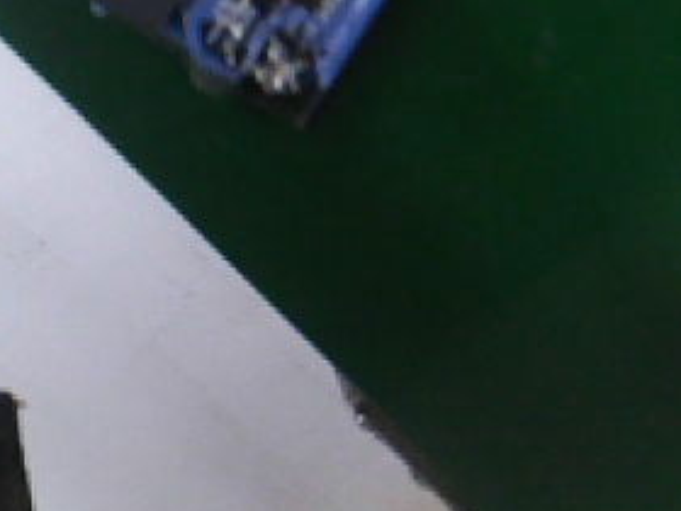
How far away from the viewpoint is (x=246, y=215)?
194mm

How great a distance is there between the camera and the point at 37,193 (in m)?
0.26

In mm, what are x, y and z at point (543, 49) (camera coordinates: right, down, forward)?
(33, -34, 194)

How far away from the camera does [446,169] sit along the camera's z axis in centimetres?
19.7

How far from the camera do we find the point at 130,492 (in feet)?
0.92

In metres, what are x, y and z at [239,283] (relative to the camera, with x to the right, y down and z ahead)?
(-0.023, 0.006, 0.271)

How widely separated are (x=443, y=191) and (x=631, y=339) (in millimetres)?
45

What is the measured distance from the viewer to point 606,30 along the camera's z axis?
194mm

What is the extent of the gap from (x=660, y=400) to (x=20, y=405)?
0.14 m

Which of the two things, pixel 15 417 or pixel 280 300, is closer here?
pixel 15 417

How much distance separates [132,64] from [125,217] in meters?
0.08

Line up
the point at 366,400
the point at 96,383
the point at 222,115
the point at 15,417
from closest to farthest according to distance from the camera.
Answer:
the point at 15,417
the point at 222,115
the point at 366,400
the point at 96,383

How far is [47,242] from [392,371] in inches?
3.64

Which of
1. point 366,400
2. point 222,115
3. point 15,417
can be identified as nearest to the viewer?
point 15,417

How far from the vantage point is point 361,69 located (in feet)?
0.62

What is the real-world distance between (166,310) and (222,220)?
81 millimetres

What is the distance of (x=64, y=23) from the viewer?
180mm

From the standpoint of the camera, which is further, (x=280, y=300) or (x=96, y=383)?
(x=96, y=383)

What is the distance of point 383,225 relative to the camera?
199 millimetres

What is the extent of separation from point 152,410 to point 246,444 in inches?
0.92

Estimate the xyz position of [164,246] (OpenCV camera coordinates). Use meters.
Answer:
(-0.039, -0.002, 0.266)

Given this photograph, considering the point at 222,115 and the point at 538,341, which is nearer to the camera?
the point at 222,115

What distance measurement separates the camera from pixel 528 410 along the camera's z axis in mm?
214
